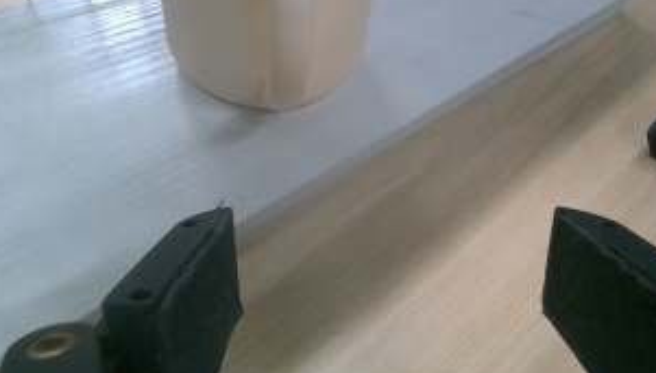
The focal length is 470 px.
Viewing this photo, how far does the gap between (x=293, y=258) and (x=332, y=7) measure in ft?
0.30

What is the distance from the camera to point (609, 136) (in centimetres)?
24.6

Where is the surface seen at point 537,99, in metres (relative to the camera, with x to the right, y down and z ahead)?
(0.114, -0.047, 0.255)

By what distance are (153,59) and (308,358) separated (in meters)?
0.14

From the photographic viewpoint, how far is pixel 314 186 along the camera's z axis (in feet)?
0.62

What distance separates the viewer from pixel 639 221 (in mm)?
214

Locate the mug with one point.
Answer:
(269,20)

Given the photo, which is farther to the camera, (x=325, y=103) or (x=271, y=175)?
(x=325, y=103)

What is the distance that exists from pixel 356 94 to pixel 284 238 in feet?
0.24

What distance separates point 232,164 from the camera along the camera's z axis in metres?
0.18

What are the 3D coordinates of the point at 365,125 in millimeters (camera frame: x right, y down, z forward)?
(16, -26, 204)

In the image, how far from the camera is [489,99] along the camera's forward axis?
25.0 centimetres

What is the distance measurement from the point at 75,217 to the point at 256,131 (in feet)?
0.24

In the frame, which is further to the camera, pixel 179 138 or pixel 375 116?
pixel 375 116

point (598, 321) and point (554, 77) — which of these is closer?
point (598, 321)

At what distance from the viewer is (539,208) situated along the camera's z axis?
0.21 metres

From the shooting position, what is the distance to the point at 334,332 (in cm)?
16.6

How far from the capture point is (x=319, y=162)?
19.0 centimetres
